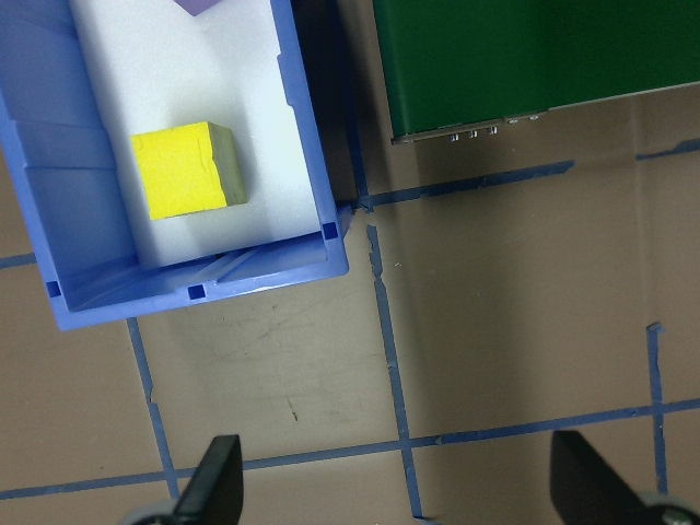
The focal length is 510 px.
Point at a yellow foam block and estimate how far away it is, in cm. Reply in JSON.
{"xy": [188, 164], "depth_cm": 36.5}
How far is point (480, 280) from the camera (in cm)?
46.4
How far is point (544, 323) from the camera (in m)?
0.468
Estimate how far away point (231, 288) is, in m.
0.317
